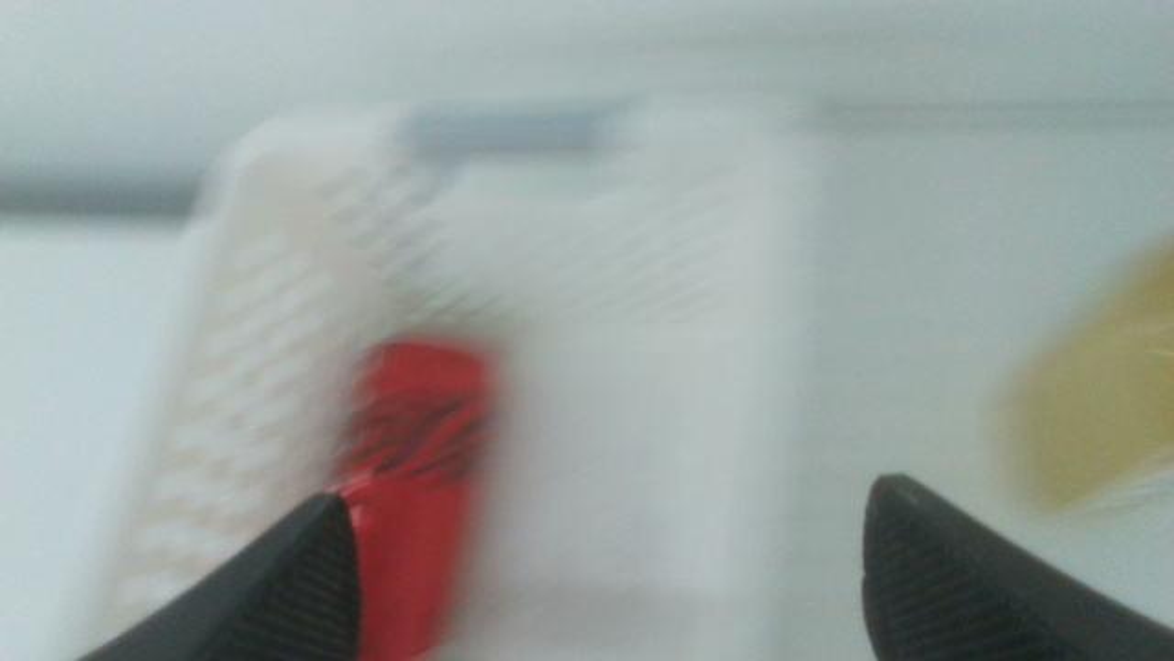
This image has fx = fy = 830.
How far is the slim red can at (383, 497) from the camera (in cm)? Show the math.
Real span ≈ 5.6 cm
Opposite edges: (335, 488), (470, 515)
Span in the image = √((470 - 335)² + (515 - 488)²) = 138 px
Depth = focal length × real span / span in the image = 830 × 5.6 / 138 = 33.7 cm
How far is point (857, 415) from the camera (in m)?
0.344
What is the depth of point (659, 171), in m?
0.264
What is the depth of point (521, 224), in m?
0.315
